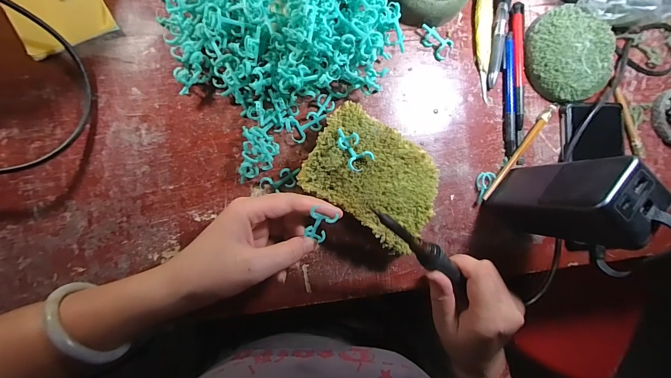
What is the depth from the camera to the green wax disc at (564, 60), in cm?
34.2
